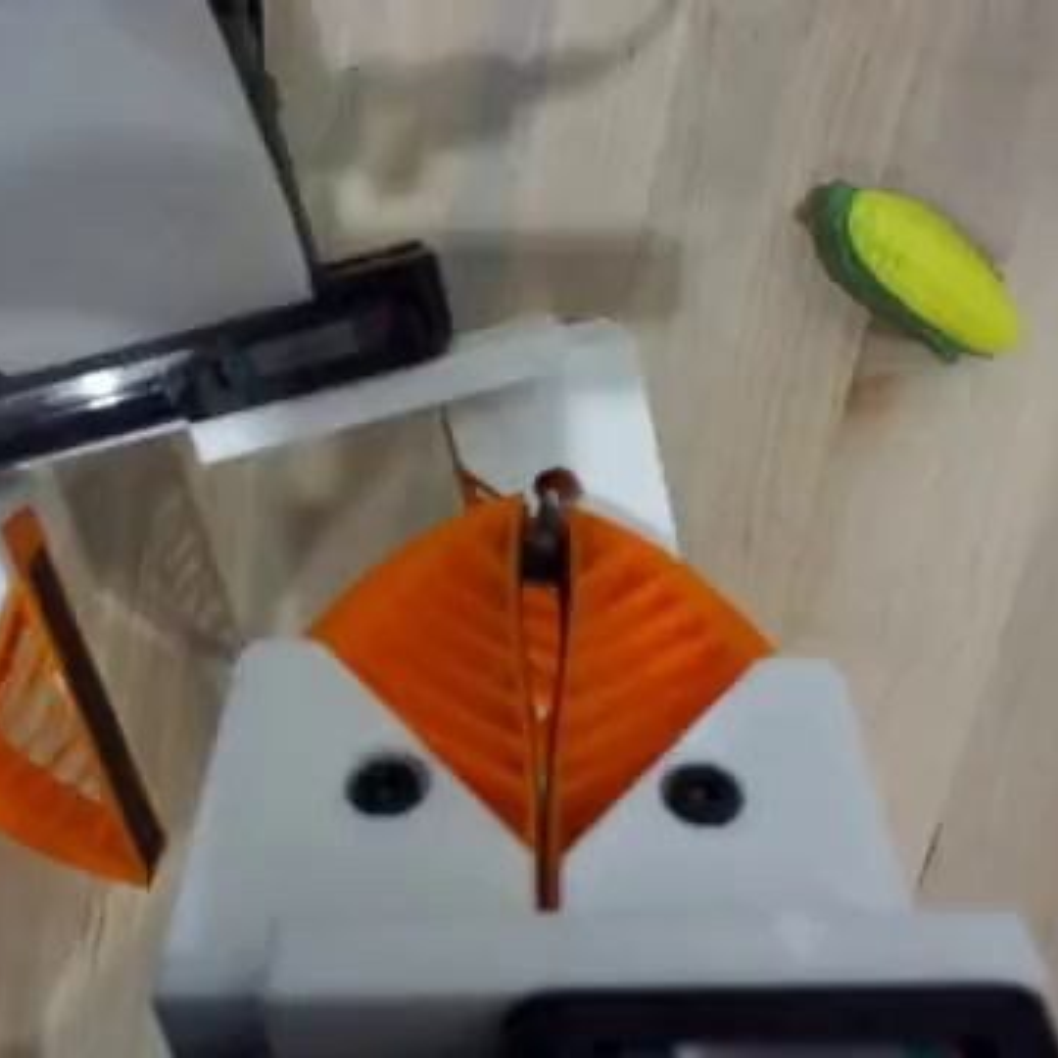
End to end, the yellow-green vegetable spans about 9 cm.
The small dark screw at 697,789 has a depth from the camera of 12 cm.
The straight-line distance between the yellow-green vegetable at 906,265 and the small dark screw at 697,789 is 29 cm.
